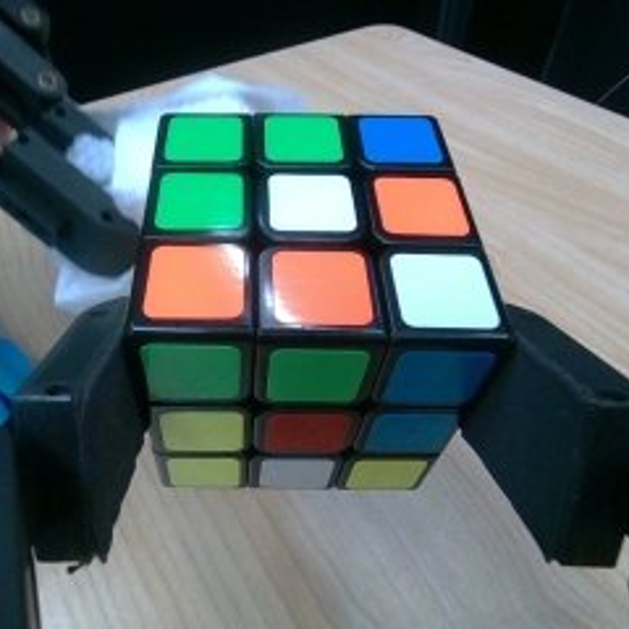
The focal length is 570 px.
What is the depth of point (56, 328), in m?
0.270
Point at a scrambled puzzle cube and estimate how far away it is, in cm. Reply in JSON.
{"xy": [321, 334], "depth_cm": 7.3}
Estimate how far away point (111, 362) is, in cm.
7.0
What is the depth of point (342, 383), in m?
0.081
